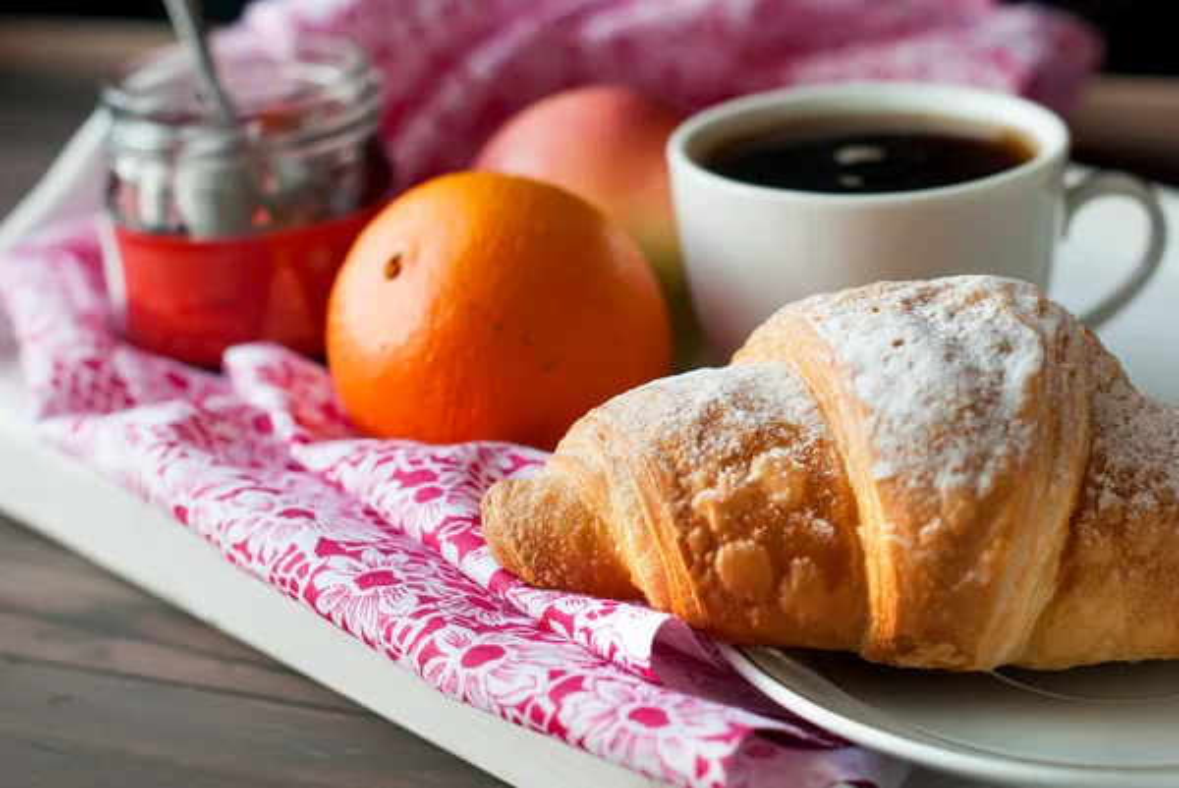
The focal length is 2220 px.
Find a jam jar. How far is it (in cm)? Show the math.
Position in the image: (238, 195)
Edges: (156, 348), (321, 42)
Size in pixels = sqrt((321 - 156)**2 + (348 - 42)**2) = 348 px
Physical size ~ 8.6 cm
Depth = focal length * physical size / size in pixels = 2220 * 8.6 / 348 = 54.9 cm
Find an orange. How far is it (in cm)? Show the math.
Position in the image: (492, 313)
Edges: (327, 329), (661, 297)
Size in pixels = sqrt((661 - 327)**2 + (329 - 297)**2) = 336 px
Physical size ~ 7.2 cm
Depth = focal length * physical size / size in pixels = 2220 * 7.2 / 336 = 47.6 cm
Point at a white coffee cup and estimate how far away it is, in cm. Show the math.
Position in the image: (881, 225)
Edges: (676, 221), (1152, 193)
Size in pixels = sqrt((1152 - 676)**2 + (221 - 193)**2) = 477 px
Physical size ~ 10.4 cm
Depth = focal length * physical size / size in pixels = 2220 * 10.4 / 477 = 48.4 cm
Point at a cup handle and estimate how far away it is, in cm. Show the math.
Position in the image: (1152, 248)
Edges: (1115, 173), (1124, 305)
Size in pixels = sqrt((1124 - 1115)**2 + (305 - 173)**2) = 132 px
Physical size ~ 3.1 cm
Depth = focal length * physical size / size in pixels = 2220 * 3.1 / 132 = 52.1 cm
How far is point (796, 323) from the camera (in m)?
0.414
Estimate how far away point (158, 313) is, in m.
0.551
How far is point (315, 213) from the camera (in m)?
0.550
